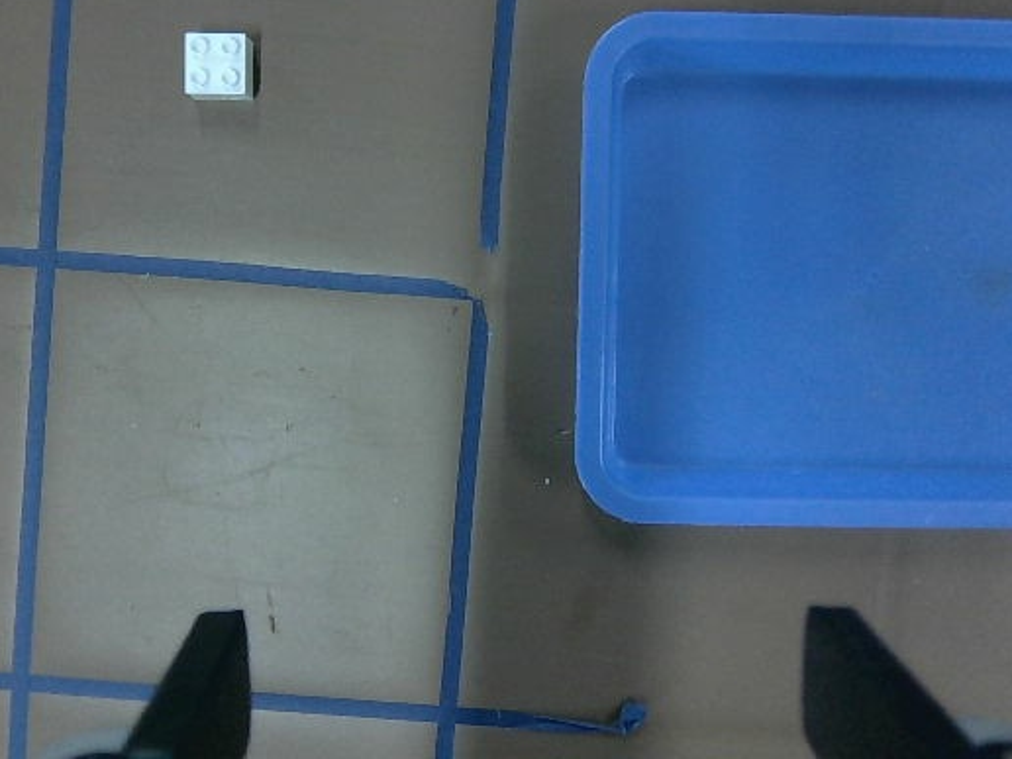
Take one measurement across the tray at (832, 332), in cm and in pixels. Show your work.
Real size: about 26.5 cm
Edges: (828, 524), (838, 16)
Size in the image = sqrt((838 - 828)^2 + (524 - 16)^2) = 508 px
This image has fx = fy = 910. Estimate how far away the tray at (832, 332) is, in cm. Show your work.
Depth = focal length * real size / size in the image = 910 * 26.5 / 508 = 47.5 cm
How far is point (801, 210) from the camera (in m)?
0.503
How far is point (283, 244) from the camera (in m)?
0.504
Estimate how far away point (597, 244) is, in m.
0.473
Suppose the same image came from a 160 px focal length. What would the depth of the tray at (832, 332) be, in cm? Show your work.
Depth = focal length * real size / size in the image = 160 * 26.5 / 508 = 8.3 cm
